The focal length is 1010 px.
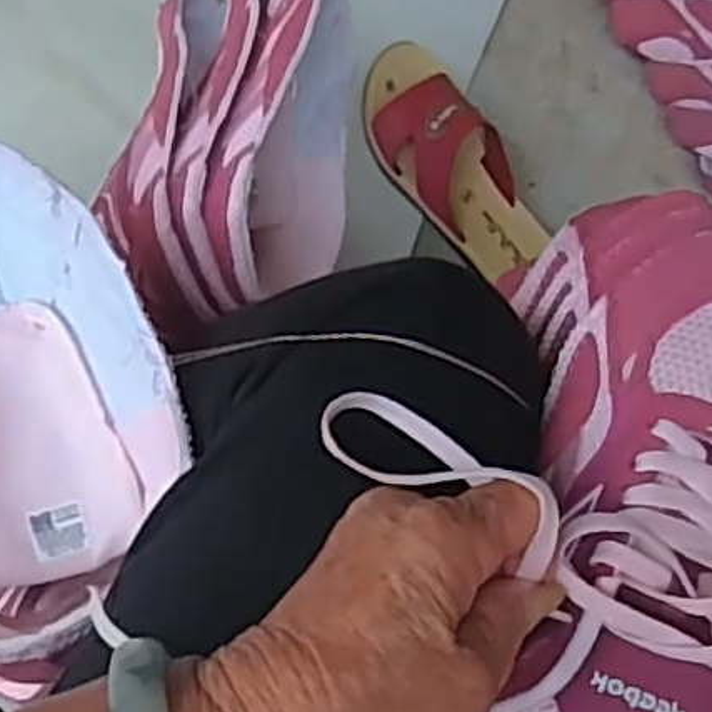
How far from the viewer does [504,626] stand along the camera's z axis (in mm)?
282

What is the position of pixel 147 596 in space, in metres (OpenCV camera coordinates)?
(-0.074, 0.087, 0.367)

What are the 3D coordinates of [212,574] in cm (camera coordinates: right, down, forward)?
(-5.1, 7.9, 36.5)

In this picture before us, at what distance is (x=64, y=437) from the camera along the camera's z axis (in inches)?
19.71

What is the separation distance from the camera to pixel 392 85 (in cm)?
82.8

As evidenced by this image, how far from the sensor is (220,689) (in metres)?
0.251

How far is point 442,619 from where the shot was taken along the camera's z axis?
0.255 meters

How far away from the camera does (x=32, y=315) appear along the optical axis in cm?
50.4

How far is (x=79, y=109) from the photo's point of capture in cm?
87.1

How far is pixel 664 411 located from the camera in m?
0.352

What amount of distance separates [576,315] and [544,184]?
0.464 meters

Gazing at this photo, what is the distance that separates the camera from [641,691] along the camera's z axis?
12.38 inches

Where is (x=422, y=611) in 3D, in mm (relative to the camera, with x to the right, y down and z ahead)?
(17, 66, 255)

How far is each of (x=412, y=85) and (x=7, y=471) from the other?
47.3cm
